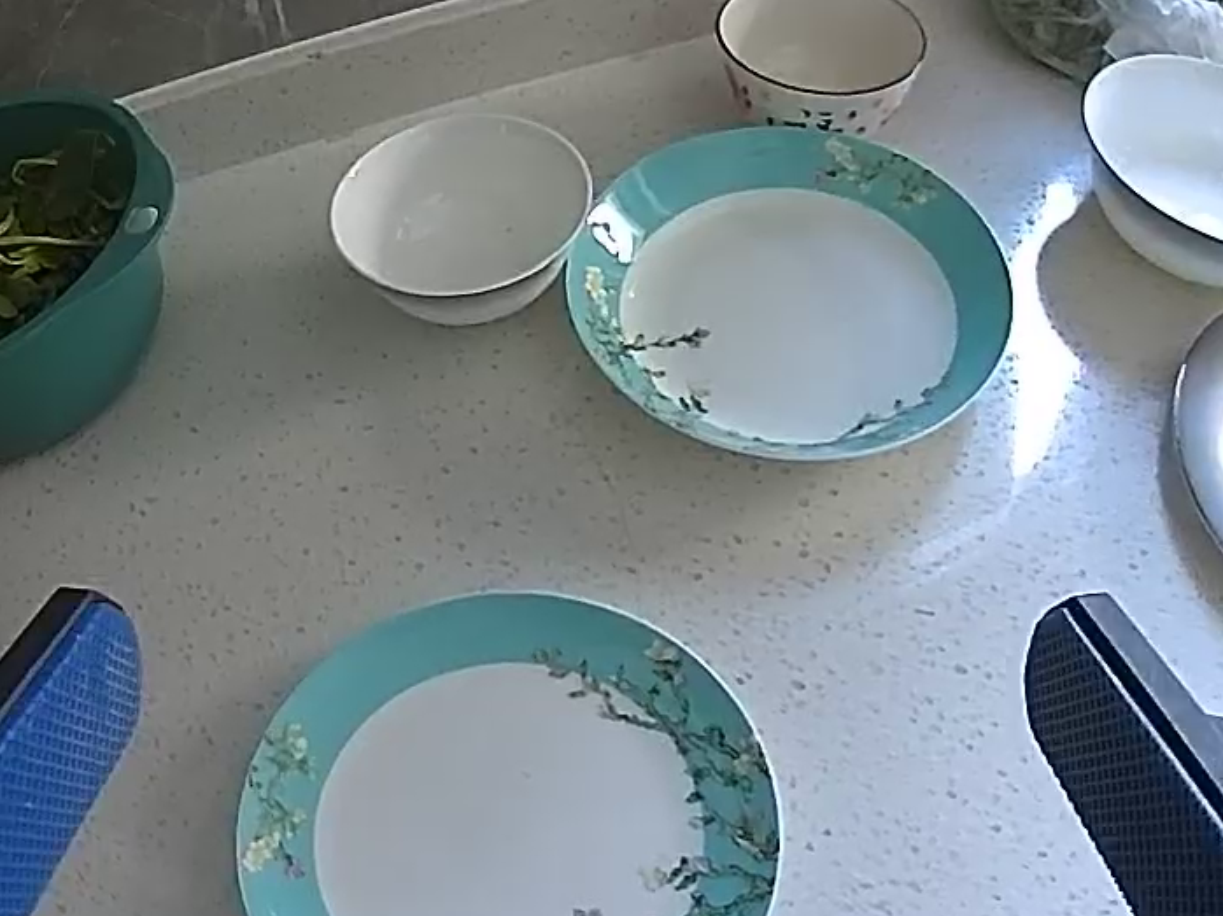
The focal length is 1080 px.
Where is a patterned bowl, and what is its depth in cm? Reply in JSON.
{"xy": [820, 51], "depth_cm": 82.4}
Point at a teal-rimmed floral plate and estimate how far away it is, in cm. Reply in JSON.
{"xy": [510, 839], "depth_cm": 46.7}
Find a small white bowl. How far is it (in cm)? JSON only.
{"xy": [461, 218], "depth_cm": 73.1}
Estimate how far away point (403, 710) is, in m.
0.514
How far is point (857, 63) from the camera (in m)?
0.814
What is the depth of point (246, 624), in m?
0.551
